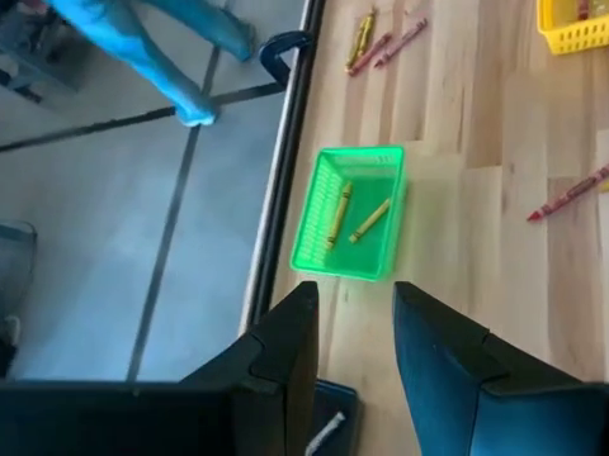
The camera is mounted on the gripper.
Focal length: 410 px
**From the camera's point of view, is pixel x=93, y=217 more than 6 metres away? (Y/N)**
N

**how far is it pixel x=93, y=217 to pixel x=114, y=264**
Somewhere around 0.44 metres.

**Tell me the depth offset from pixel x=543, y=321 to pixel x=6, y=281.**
Close to 2.40 metres.

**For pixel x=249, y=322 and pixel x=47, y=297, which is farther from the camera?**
Pixel x=47, y=297 is more distant.

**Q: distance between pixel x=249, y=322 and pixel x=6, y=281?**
It comes to 2.94 metres.

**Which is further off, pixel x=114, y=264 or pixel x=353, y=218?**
Pixel x=114, y=264, it's more distant.

